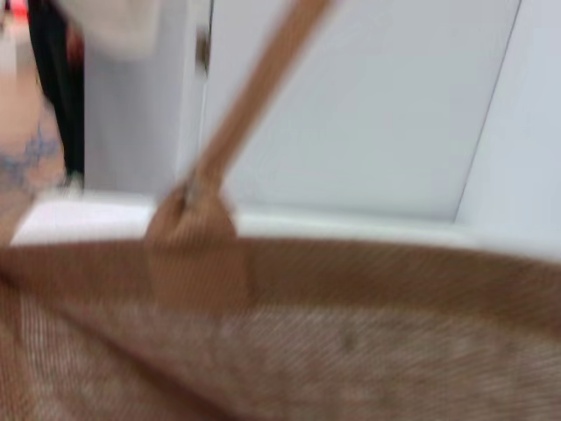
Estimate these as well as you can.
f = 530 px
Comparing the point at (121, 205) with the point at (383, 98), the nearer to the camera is the point at (121, 205).
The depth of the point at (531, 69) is 64 centimetres.
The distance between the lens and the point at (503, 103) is 69 centimetres.
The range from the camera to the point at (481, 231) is 69 centimetres.
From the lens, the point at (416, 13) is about 66 centimetres away.
